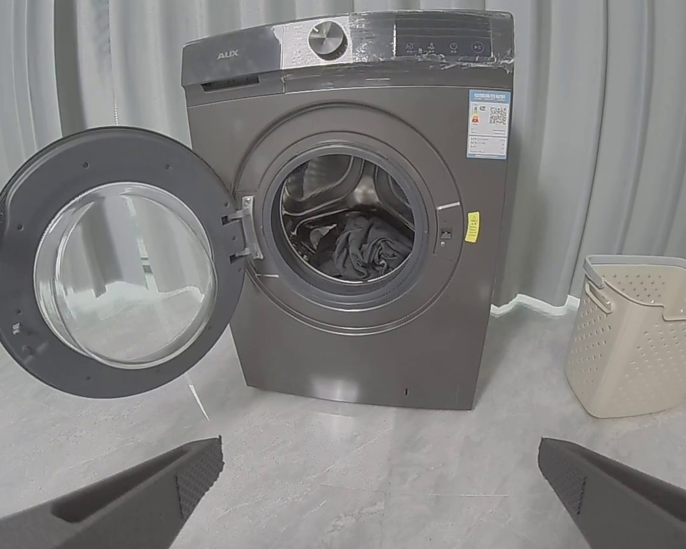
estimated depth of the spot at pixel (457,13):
42.6 centimetres
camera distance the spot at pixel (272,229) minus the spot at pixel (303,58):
17.1 centimetres
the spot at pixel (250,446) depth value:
73.9 centimetres
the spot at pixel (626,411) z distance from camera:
64.2 centimetres
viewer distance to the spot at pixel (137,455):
70.4 centimetres
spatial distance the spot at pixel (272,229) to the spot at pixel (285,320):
20.8 centimetres
